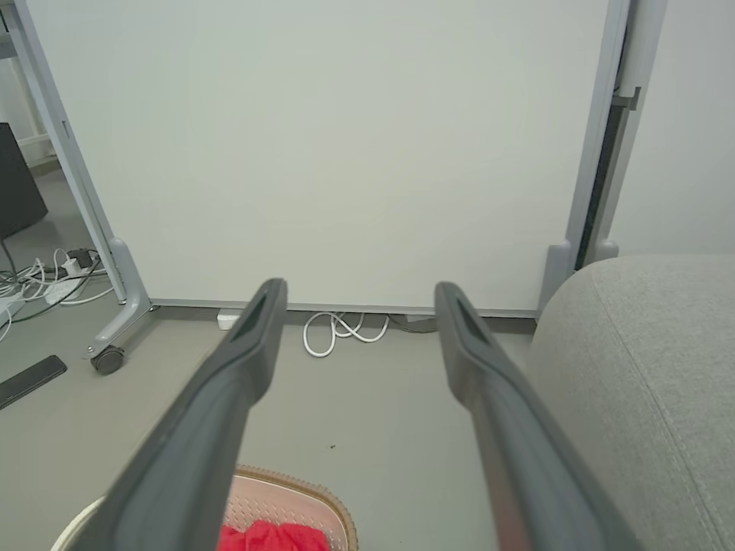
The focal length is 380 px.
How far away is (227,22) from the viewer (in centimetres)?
59.8

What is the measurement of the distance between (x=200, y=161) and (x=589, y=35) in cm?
69.2

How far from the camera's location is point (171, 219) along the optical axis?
80.9 centimetres

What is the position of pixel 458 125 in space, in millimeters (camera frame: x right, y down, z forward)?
(151, -252, 628)

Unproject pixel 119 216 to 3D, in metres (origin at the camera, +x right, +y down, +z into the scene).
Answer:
(-0.559, -0.133, 0.827)

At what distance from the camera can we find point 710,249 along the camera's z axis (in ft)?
2.193

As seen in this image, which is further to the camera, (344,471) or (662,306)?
(344,471)

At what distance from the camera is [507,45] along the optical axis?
0.559 meters

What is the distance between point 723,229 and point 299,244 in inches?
31.09

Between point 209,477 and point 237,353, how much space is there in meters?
0.025

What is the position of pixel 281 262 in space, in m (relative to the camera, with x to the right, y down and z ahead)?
(-0.191, -0.029, 0.823)

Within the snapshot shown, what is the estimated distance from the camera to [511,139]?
62.7 centimetres

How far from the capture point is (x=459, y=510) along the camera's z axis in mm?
534

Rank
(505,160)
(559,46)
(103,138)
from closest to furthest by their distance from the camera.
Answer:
(559,46)
(505,160)
(103,138)

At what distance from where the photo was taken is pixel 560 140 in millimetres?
616

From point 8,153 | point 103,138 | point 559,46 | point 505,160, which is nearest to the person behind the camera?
point 559,46

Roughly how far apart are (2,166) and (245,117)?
178.5cm

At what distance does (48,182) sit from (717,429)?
336.7cm

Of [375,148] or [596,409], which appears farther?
[375,148]

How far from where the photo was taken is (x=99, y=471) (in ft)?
2.030

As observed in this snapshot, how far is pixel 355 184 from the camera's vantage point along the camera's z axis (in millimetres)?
708

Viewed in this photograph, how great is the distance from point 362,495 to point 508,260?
49.3cm

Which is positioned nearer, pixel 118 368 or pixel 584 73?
pixel 584 73
